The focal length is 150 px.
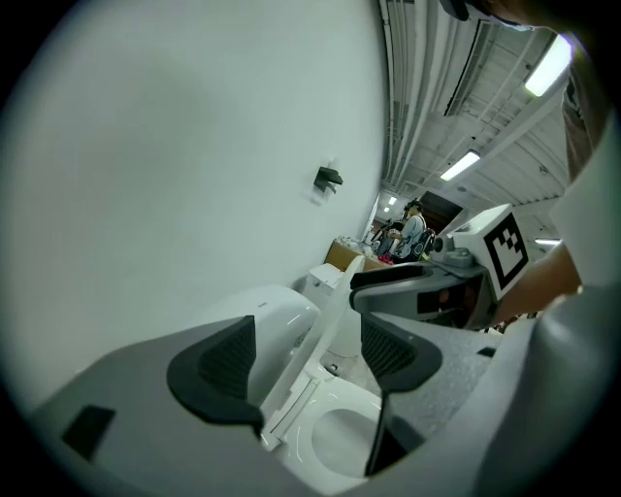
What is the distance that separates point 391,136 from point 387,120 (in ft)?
0.93

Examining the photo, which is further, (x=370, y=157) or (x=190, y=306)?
(x=370, y=157)

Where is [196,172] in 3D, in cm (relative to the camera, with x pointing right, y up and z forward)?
(-25.0, 16.0, 25.5)

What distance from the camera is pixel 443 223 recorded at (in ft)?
11.86

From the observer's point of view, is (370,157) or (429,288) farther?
(370,157)

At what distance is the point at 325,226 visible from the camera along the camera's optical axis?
1186 millimetres

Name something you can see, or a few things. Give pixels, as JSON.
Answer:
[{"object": "lid", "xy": [334, 305]}, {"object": "bowl", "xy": [334, 439]}]

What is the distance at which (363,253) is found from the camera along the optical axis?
155.0cm

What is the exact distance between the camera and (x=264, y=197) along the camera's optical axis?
47.7cm

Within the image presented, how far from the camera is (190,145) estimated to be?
0.703 feet

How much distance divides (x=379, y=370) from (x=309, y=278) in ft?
3.05

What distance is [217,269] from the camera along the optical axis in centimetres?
42.4

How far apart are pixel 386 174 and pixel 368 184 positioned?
1918 millimetres

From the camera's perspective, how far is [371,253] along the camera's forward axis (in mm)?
1728

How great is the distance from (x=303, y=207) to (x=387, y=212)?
15.984ft

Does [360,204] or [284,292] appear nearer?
[284,292]

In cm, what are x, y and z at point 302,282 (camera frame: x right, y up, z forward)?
(-6.9, -34.2, 128.3)

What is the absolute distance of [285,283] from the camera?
37.89 inches
